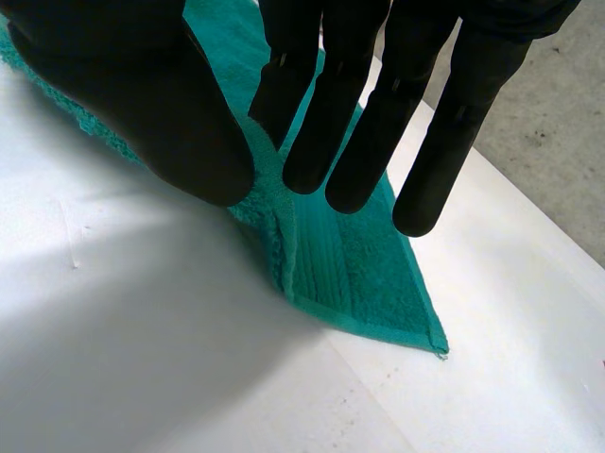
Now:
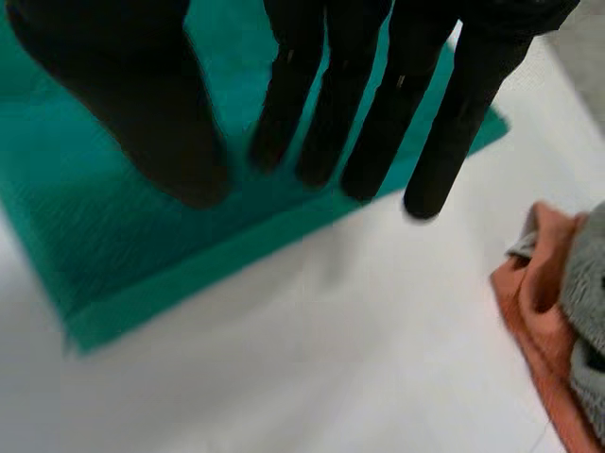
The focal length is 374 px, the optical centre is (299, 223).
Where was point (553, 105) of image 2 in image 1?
[540, 232]
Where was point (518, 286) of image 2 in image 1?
out of view
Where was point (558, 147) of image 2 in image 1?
[571, 278]
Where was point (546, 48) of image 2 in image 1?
[503, 176]
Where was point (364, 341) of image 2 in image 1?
out of view
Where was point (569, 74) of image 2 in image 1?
[529, 195]
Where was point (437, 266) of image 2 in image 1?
out of view
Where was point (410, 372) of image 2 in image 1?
out of view
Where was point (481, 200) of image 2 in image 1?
[574, 388]
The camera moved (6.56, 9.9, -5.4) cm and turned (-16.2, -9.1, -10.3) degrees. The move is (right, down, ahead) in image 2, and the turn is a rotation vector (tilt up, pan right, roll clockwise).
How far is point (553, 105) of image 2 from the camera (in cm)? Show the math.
Match in image 1: (540, 232)
Lens distortion: small
Without the rotation = (540, 232) rotated by (16.2, 9.1, 10.3) degrees = (644, 175)
Shift in x = 644 - 553 = 91 px
Pixels from centre = 644 - 299 = 345 px
Depth = (focal length * move right - pixels from centre * move ahead) / shift = (374 * 6.56 - 345 * (-5.4)) / 91 = (2453.44 - (-1863)) / 91 = 4316.44 / 91 = 47.4 cm
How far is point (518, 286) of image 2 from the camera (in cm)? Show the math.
Match in image 1: out of view, so can't triangulate
Depth by eye ~ 27.0 cm
